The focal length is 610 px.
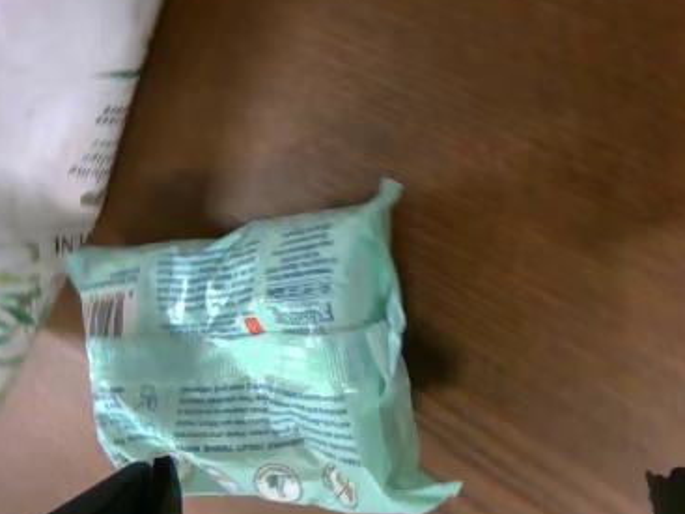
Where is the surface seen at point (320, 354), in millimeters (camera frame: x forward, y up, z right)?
(136, -22, -5)

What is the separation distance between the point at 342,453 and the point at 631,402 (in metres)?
0.070

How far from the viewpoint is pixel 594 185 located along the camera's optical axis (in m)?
0.135

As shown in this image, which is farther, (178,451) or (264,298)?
(178,451)

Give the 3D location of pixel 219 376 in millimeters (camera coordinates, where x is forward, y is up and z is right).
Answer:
(168, -33, -33)

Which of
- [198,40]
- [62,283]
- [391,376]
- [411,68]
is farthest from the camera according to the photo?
[62,283]

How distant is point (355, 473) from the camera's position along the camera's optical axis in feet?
0.464

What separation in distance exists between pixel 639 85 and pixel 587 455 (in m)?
0.089

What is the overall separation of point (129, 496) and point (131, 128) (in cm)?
15.3

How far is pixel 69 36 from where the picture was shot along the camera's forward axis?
0.167 metres

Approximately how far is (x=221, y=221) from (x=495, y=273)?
3.54 inches

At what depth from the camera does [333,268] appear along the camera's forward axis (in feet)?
0.442

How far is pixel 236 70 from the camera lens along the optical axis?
0.184 meters

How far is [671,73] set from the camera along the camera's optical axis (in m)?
0.123

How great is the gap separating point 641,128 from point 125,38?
13.7 centimetres

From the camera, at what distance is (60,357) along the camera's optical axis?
0.252m

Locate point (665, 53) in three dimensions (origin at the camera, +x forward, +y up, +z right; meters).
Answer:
(0.124, 0.043, 0.069)

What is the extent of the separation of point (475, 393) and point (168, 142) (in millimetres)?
124

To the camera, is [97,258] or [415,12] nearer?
[415,12]

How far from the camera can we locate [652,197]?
0.129 metres

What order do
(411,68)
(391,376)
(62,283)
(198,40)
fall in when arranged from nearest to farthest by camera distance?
(391,376) < (411,68) < (198,40) < (62,283)

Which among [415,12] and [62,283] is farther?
[62,283]

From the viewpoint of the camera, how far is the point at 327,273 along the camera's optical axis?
0.135m
